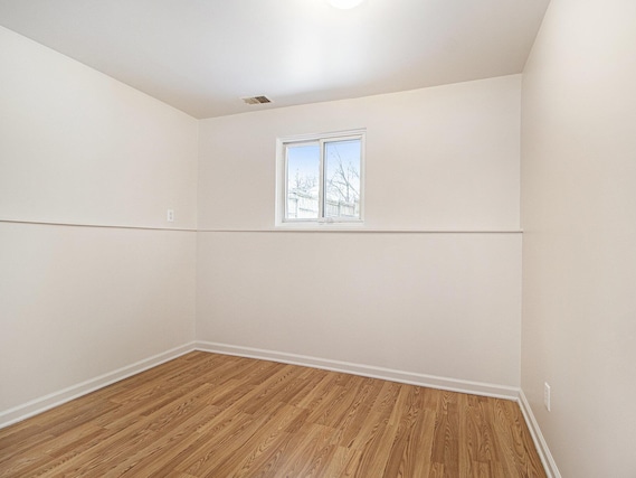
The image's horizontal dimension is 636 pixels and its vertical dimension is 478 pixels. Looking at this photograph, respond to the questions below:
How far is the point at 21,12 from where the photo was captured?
1.87 m

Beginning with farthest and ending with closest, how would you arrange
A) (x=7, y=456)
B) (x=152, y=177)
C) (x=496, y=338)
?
1. (x=152, y=177)
2. (x=496, y=338)
3. (x=7, y=456)

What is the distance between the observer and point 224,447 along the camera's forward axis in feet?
5.84

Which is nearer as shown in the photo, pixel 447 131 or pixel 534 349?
pixel 534 349

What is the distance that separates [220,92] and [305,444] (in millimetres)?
2767

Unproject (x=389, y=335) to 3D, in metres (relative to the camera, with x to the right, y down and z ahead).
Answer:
(0.61, 0.81, 2.65)

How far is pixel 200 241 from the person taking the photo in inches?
136

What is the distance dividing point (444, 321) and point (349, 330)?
0.81 meters

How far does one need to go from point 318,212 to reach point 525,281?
71.7 inches

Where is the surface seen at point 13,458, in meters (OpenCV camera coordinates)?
(-1.58, 1.14, 1.71)

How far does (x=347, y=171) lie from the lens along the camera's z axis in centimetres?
297

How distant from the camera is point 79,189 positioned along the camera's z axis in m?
2.41

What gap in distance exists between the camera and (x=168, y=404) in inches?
88.8

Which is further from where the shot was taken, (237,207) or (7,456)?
(237,207)

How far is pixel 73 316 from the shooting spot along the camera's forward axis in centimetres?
235

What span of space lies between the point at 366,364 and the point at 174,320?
192 cm

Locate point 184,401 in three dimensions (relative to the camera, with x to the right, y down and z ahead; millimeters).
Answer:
(-946, 1159, 2298)

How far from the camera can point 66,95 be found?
2.32m

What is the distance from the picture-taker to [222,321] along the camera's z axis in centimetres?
331

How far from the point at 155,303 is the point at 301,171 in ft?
6.11

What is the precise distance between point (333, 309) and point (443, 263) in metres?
1.04

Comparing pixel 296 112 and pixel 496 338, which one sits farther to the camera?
pixel 296 112

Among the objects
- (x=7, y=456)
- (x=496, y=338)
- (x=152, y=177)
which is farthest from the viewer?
(x=152, y=177)
